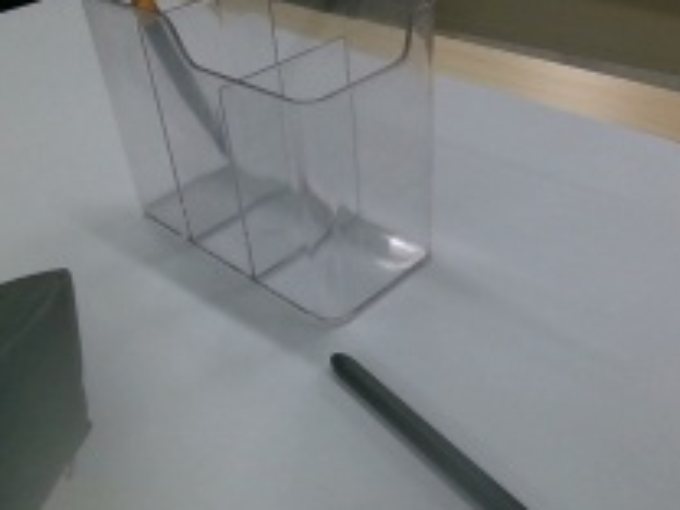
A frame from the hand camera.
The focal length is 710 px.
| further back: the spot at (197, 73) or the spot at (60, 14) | spot at (60, 14) |
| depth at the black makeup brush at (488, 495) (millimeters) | 184 |
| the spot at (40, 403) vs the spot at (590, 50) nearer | spot at (40, 403) |
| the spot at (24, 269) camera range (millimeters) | 295 |
